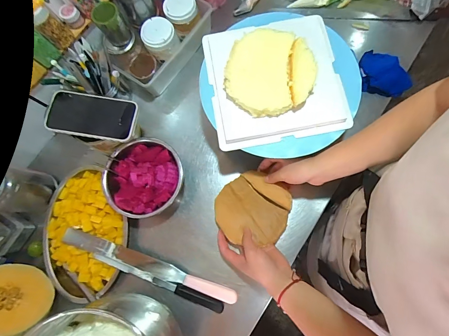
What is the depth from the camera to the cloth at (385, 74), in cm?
65.9
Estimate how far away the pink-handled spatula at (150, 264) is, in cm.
56.9
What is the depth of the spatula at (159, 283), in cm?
56.2
